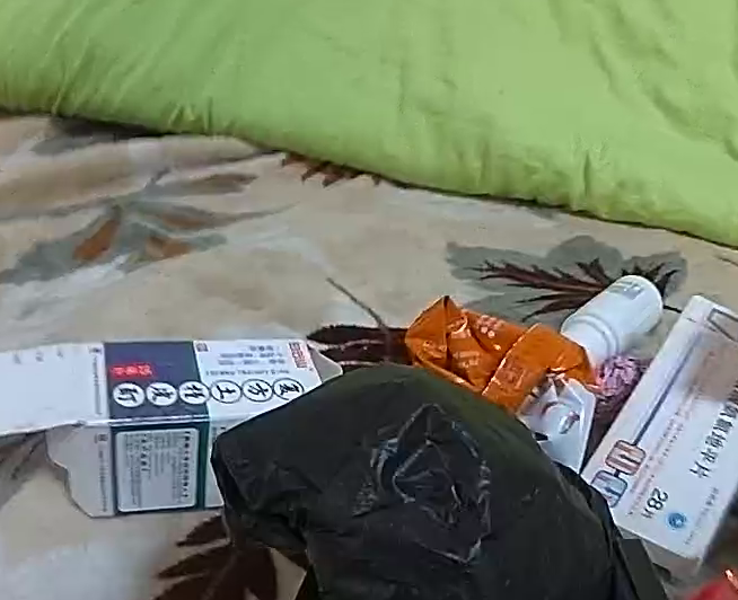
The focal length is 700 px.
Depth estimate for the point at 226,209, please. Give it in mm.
Approx. 385 millimetres
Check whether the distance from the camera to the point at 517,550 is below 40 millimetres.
Nope
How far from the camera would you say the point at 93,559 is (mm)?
Approx. 179 millimetres
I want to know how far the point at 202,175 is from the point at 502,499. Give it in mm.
Approx. 360 millimetres
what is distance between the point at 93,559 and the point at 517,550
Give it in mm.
Approx. 140 millimetres
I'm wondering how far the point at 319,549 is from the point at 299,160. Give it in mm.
Approx. 387 millimetres
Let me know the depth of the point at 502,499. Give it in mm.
Approx. 95 millimetres
